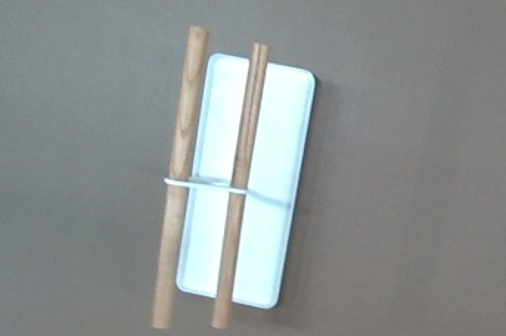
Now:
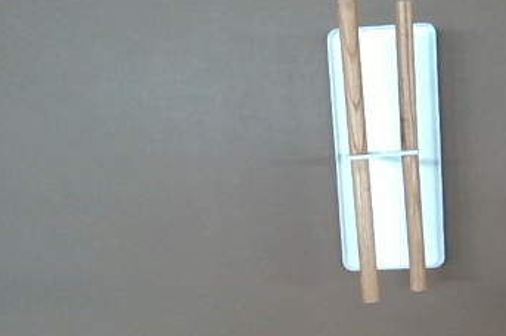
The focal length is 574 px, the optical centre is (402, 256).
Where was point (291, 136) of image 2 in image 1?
[154, 145]
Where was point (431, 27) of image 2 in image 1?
[310, 75]
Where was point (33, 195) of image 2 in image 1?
out of view
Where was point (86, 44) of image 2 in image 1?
out of view
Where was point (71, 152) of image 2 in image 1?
out of view
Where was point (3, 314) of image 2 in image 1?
out of view
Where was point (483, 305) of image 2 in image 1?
out of view
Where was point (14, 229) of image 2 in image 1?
out of view
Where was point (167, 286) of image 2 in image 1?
out of view
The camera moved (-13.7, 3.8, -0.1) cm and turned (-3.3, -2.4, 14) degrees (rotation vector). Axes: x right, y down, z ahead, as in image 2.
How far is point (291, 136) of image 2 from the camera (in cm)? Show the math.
Same point in image 1: (154, 145)
Lens distortion: small
Without the rotation = (154, 145) rotated by (3.3, 2.4, -14) degrees = (156, 173)
Shift in x = 156 - 291 = -135 px
Pixels from centre = 156 - 402 = -246 px
Depth = (focal length * move right - pixels from centre * move ahead) / shift = (574 * (-13.7) - (-246) * (-0.1)) / (-135) = (-7863.8 - 24.6) / (-135) = -7888.4 / (-135) = 58.4 cm
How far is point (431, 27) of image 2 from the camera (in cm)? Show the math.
Same point in image 1: (310, 75)
Lens distortion: small
Without the rotation = (310, 75) rotated by (3.3, 2.4, -14) degrees = (287, 65)
Shift in x = 287 - 431 = -144 px
Pixels from centre = 287 - 402 = -115 px
Depth = (focal length * move right - pixels from centre * move ahead) / shift = (574 * (-13.7) - (-115) * (-0.1)) / (-144) = (-7863.8 - 11.5) / (-144) = -7875.3 / (-144) = 54.7 cm
